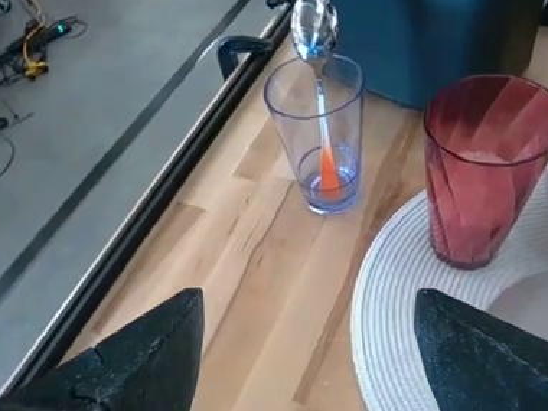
1. Is it wrong to say the spoon located at <313, 22> isn't to the left of the translucent pink cup located at <496, 118>?
[A] no [B] yes
[B]
2. Scanning the photo bottom row first and moving up, which gets encountered earlier, the spoon located at <313, 22> or the translucent pink cup located at <496, 118>?
[A] the translucent pink cup [B] the spoon
[A]
3. Which one, the spoon located at <313, 22> or the translucent pink cup located at <496, 118>, is not the leftmost of the two?
[A] the translucent pink cup [B] the spoon
[A]
